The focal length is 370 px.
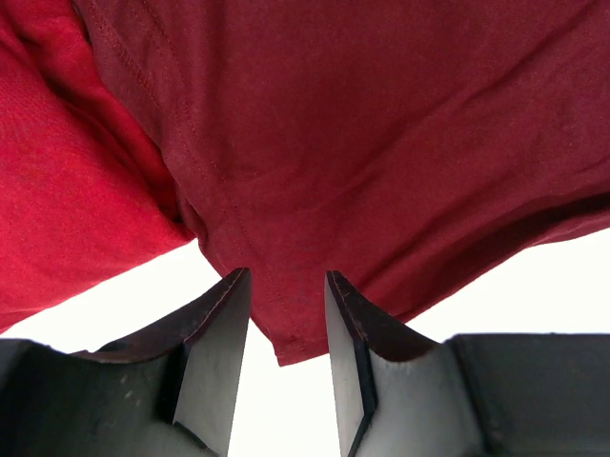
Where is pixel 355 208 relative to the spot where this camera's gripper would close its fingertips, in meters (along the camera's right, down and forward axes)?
(0.034, -0.031, 0.053)

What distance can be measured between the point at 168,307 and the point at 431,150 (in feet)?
0.62

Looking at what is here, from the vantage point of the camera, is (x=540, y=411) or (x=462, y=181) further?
(x=462, y=181)

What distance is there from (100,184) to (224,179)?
0.189 feet

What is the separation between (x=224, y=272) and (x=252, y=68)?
119 millimetres

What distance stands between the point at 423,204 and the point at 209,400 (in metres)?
0.15

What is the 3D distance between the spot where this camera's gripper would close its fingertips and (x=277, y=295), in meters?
0.09

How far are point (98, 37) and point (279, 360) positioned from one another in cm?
21.2

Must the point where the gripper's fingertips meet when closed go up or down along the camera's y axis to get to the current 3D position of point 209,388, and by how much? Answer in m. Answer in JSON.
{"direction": "down", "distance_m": 0.019}

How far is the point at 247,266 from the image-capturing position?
225 millimetres

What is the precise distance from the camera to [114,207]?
16.8 centimetres

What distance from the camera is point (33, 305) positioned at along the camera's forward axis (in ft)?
0.68

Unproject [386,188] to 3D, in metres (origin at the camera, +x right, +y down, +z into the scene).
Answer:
(0.044, -0.024, 0.194)

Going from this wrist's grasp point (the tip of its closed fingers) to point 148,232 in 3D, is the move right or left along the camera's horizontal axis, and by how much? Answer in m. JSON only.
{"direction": "left", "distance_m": 0.069}

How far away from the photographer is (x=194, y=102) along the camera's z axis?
173 millimetres

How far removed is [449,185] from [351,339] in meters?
0.14

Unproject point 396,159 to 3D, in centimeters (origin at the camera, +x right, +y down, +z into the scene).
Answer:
(4.7, -3.8, 18.6)

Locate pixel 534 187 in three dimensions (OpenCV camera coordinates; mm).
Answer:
(118, -24, 188)

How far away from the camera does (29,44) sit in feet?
0.50

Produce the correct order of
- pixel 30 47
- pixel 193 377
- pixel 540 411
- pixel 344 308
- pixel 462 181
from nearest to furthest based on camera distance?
pixel 540 411 < pixel 193 377 < pixel 344 308 < pixel 30 47 < pixel 462 181

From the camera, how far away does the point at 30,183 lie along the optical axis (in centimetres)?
15.7

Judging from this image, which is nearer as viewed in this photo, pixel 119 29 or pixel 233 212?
pixel 119 29

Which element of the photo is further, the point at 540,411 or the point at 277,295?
the point at 277,295

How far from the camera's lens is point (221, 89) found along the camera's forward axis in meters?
0.17

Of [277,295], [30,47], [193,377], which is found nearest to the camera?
[193,377]

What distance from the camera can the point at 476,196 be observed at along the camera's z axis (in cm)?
19.3

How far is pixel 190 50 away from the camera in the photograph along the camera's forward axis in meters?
0.17
